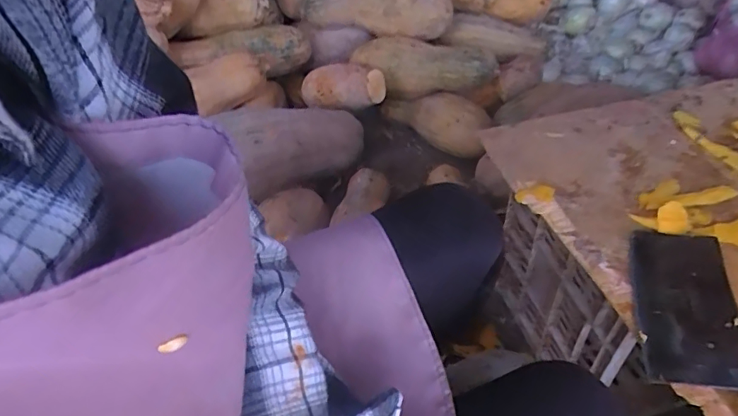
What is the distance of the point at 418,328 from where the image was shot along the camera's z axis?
0.42 metres

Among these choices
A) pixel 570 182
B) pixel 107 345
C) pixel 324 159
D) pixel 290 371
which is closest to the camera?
pixel 107 345

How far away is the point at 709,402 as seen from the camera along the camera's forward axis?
40.8 cm

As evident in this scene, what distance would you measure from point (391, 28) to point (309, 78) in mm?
210

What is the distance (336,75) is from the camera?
1.07 meters

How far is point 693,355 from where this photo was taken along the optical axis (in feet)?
1.39

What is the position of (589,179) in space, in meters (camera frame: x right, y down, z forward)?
(0.248, -0.032, 0.583)

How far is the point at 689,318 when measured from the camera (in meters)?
0.45

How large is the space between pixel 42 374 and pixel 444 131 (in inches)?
40.08

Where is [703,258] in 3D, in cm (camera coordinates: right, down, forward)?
(31.5, 4.8, 48.9)

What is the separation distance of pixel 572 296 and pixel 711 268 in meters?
0.18

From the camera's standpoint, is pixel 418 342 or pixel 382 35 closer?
pixel 418 342

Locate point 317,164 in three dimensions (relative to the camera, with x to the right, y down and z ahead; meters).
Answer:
(-0.109, -0.091, 1.086)

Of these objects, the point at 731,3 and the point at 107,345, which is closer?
the point at 107,345

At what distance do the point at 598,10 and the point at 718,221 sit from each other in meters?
0.92

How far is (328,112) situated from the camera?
1.04m

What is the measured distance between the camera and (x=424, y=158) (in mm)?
1173

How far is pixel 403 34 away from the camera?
1120mm

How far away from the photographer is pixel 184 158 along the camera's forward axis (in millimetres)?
215

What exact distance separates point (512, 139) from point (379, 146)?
0.61m

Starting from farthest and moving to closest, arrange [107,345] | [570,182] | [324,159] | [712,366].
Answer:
[324,159] → [570,182] → [712,366] → [107,345]

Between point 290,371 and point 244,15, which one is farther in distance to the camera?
point 244,15

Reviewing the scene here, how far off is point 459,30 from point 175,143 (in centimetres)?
109.6
